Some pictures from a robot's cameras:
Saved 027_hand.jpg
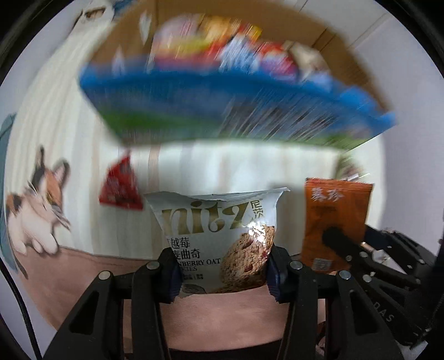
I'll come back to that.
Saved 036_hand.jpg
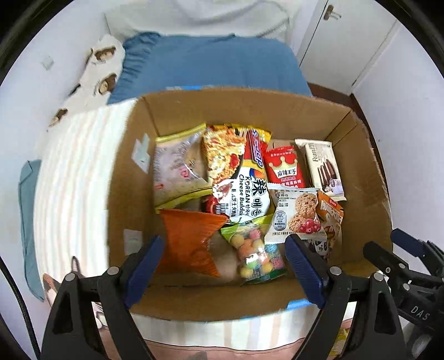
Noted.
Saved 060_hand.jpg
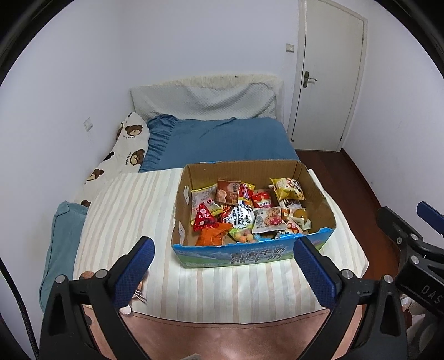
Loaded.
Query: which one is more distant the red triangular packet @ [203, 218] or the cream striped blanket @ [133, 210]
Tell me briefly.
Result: The cream striped blanket, it's more distant.
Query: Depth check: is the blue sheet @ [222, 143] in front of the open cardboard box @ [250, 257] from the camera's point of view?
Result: no
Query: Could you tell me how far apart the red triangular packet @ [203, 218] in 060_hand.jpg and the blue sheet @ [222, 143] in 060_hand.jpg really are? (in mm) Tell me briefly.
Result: Looks like 1005 millimeters.
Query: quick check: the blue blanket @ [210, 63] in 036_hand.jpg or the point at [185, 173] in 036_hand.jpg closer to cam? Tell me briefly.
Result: The point at [185, 173] in 036_hand.jpg, it seems.
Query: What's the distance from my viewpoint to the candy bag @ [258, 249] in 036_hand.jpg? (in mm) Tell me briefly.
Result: Somewhere near 206 millimeters.
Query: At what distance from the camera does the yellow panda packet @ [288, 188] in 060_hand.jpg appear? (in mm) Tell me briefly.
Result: About 417 millimeters.
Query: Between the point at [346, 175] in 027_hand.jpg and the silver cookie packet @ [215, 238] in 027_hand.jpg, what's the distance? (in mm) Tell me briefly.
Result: About 229 millimeters apart.
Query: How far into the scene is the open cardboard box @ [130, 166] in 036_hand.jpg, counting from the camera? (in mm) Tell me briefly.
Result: 180 millimeters.
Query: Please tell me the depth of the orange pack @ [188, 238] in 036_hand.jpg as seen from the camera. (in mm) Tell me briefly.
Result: It's about 185 millimeters away.
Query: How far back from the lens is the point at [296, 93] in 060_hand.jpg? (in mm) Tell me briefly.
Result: Looks like 1500 millimeters.
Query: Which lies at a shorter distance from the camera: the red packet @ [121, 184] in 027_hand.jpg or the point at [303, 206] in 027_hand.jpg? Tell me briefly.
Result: Looks like the red packet @ [121, 184] in 027_hand.jpg.
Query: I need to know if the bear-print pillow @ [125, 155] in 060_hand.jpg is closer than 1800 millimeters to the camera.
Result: yes
